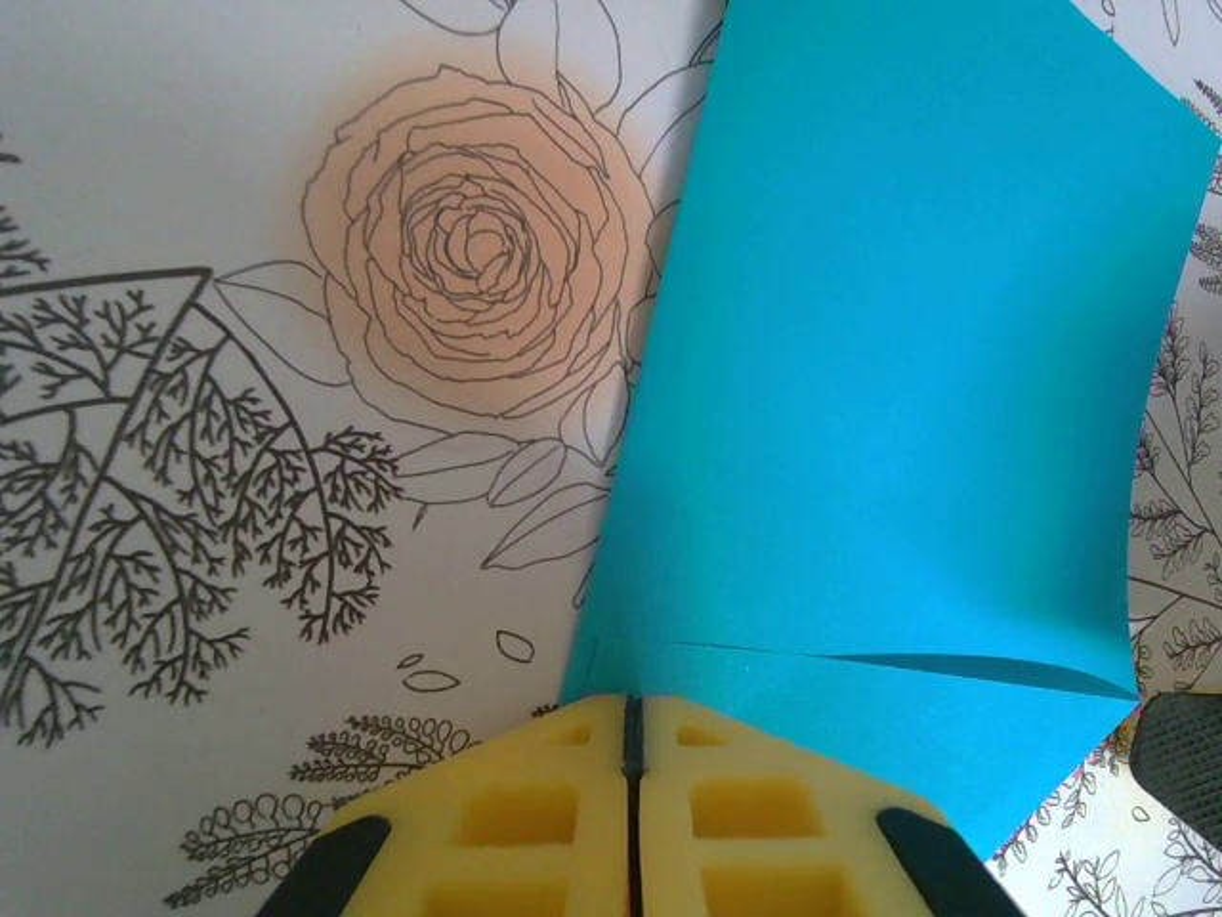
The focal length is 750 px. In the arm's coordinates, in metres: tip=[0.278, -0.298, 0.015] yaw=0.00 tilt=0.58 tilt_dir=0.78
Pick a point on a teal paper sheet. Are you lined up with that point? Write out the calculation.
Teal paper sheet: at (863, 545)
Where the gripper would land: (626, 727)
Gap right in the image ≈ 0.038 m
Gap up in the image ≈ 0.020 m
Image right, in the arm's axes = (cos(yaw), sin(yaw)) = (cos(0.00), sin(0.00)) = (1.000, 0.000)
Image up, in the arm's axes = (-sin(yaw), cos(yaw)) = (0.000, 1.000)
Move = gap right × image right + gap up × image up = 0.038 × (1.000, 0.000) + 0.020 × (0.000, 1.000) = (0.038, 0.020) m
Target = tip + move = (0.278, -0.298) + (0.038, 0.020) = (0.316, -0.278) m
Distance to move = √(0.038² + 0.020²) = 0.043 m
Lined up (within 0.02 m)? 0.043 ≥ 0.02, so no
